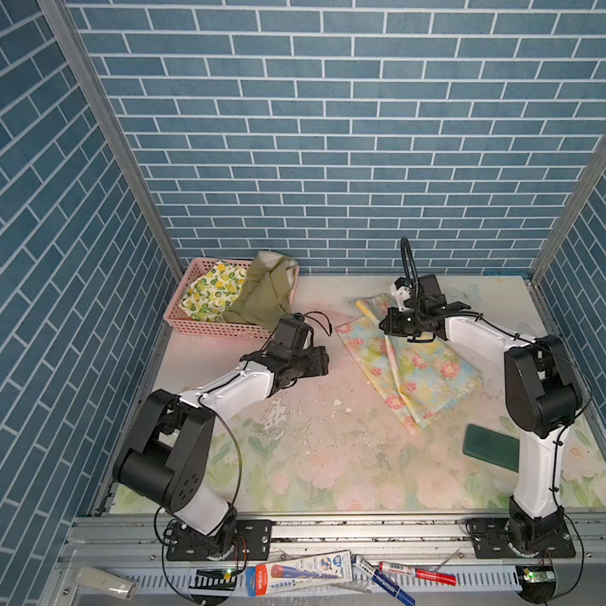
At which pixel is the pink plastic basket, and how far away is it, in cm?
(236, 297), 114.7 cm
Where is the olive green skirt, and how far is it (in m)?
(265, 297), 1.075 m
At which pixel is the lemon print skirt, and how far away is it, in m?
(203, 292), 1.147 m
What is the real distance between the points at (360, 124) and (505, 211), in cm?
50.6
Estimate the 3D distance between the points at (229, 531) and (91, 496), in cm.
40.1
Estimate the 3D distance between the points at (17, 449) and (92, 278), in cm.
36.8
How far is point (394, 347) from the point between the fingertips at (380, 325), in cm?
7.0
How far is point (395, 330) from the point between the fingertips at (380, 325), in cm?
10.6
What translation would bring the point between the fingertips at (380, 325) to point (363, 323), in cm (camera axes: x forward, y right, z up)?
10.8, -3.8, 0.1
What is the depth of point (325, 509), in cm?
79.2
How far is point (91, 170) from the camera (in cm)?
84.0
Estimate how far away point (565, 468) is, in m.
0.85
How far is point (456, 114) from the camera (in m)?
0.88
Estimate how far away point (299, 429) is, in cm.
90.3
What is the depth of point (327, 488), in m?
0.82
